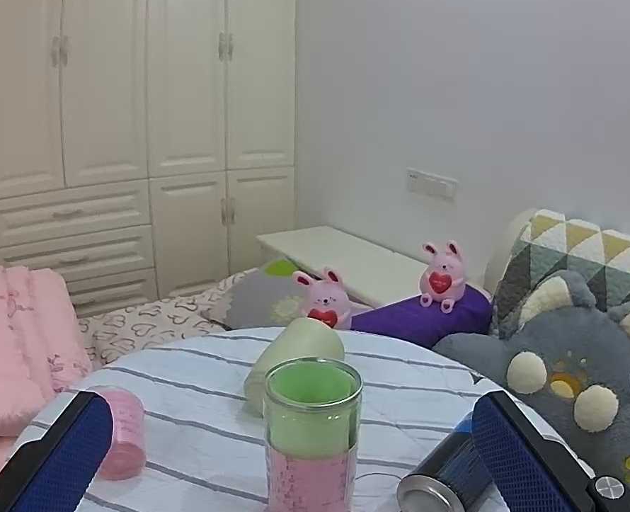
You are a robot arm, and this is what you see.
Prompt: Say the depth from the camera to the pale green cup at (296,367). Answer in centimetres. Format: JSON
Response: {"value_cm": 30.2}

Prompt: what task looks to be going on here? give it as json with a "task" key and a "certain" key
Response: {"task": "possibly picking up or sorting things on the striped table", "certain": false}

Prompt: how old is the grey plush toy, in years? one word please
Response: unknown

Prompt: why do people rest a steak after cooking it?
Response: to keep its juices in

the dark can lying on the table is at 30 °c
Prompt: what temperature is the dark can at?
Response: 30 °c

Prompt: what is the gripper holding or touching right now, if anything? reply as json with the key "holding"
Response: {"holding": null}

